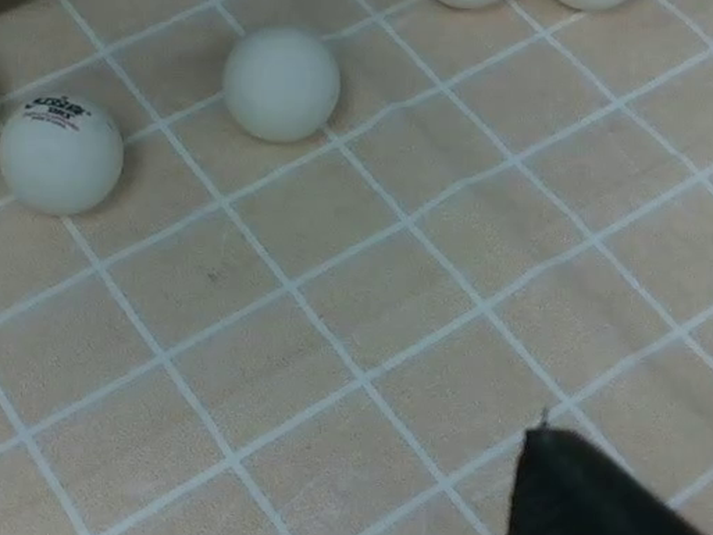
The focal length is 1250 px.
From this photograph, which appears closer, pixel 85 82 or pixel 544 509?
pixel 544 509

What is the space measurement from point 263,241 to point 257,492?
8.8 centimetres

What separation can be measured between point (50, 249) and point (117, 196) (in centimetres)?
3.0

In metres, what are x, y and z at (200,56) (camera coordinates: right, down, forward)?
(-0.057, -0.078, 0.455)

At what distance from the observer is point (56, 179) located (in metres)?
0.388

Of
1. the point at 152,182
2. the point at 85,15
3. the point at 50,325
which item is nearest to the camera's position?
the point at 50,325

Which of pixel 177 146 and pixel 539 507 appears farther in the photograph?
pixel 177 146

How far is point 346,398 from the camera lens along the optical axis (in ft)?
1.275

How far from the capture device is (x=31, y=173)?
0.388m

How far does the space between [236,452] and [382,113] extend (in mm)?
141

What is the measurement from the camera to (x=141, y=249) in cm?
40.9

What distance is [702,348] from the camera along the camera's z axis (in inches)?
16.27

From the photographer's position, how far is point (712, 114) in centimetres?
46.6

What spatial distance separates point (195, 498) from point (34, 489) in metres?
0.047

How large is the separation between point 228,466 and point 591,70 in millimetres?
206

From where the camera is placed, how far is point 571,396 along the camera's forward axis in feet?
1.305

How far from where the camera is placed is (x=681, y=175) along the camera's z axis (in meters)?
0.449

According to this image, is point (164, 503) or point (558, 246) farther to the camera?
point (558, 246)

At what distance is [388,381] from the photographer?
1.290ft

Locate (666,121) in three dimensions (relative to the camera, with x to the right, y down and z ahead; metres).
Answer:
(0.110, -0.053, 0.462)

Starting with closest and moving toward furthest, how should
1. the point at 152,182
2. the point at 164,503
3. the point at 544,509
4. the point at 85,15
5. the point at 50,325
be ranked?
the point at 544,509, the point at 164,503, the point at 50,325, the point at 152,182, the point at 85,15

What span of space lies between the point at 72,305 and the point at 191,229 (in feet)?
0.156

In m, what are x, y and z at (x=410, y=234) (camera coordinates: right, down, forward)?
(0.018, -0.011, 0.423)
